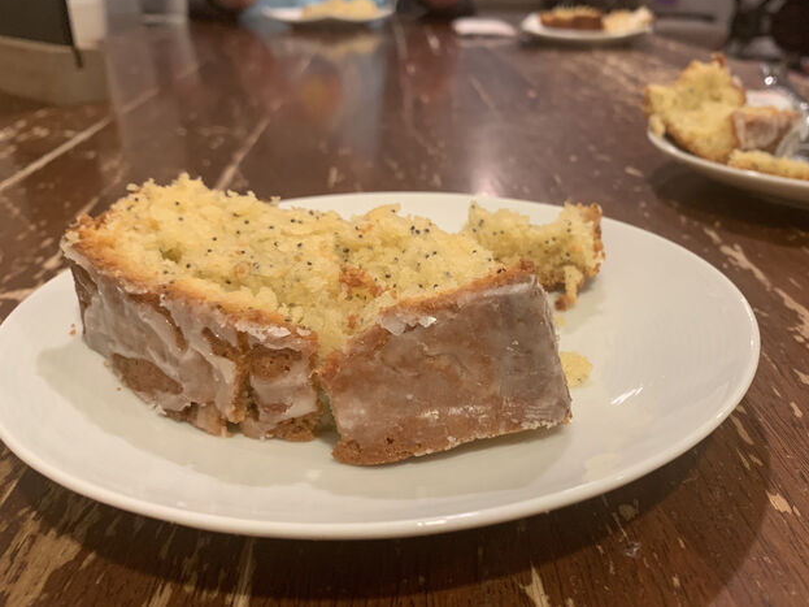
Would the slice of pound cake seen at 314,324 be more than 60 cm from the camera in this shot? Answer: no
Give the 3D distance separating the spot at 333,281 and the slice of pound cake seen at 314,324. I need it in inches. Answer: Best guess: 0.6 in.
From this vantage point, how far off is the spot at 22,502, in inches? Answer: I'd say 10.1 in.
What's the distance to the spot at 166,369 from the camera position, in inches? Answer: Looks like 10.5 in.
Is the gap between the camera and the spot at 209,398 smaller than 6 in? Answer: no
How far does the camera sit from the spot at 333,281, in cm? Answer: Somewhere near 28.1 cm.
